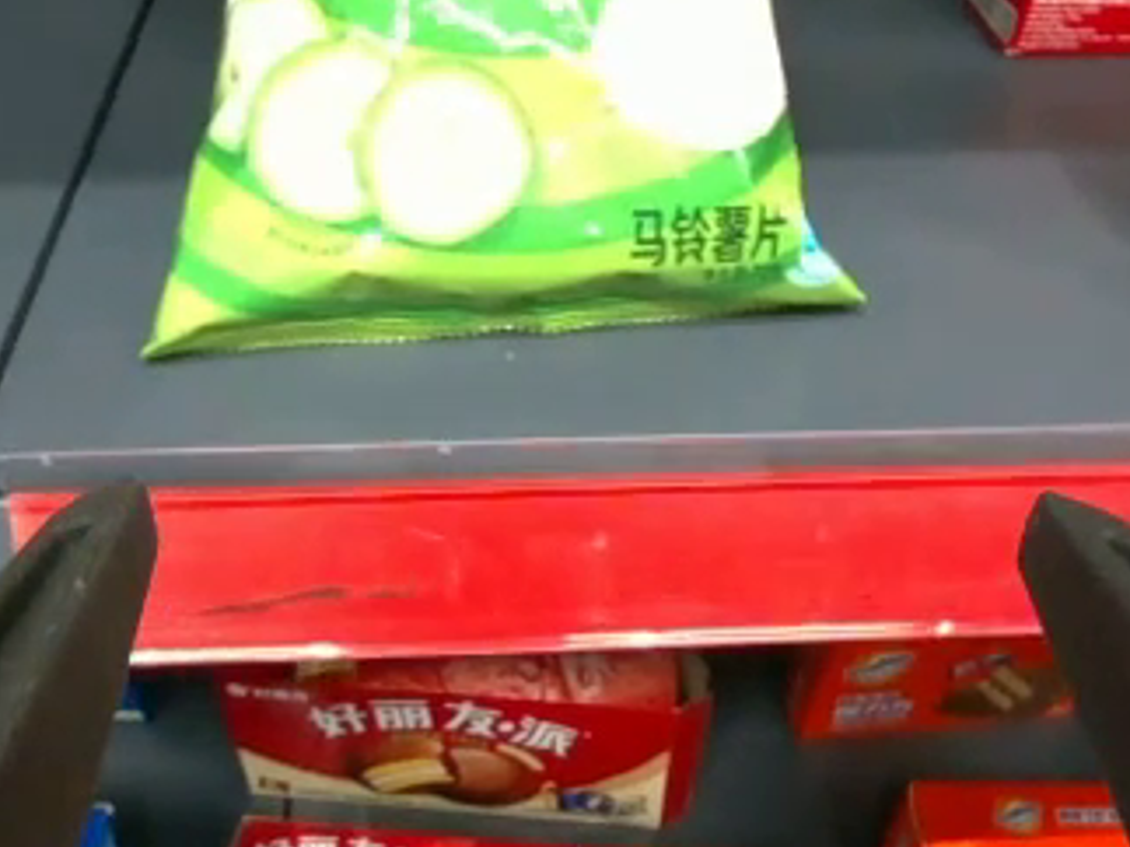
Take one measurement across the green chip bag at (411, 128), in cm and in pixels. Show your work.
Physical span ≈ 13.2 cm
Edge pixels: (209, 141), (785, 106)
Span in pixels = √((785 - 209)² + (141 - 106)²) = 577 px
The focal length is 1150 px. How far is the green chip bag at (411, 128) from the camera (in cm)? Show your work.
Depth = focal length · physical span / span in pixels = 1150 · 13.2 / 577 = 26.3 cm
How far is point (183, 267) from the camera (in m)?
0.269
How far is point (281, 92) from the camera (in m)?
0.255
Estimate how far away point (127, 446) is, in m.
0.261
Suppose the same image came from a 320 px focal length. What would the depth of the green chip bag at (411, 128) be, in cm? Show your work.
Depth = focal length · physical span / span in pixels = 320 · 13.2 / 577 = 7.3 cm
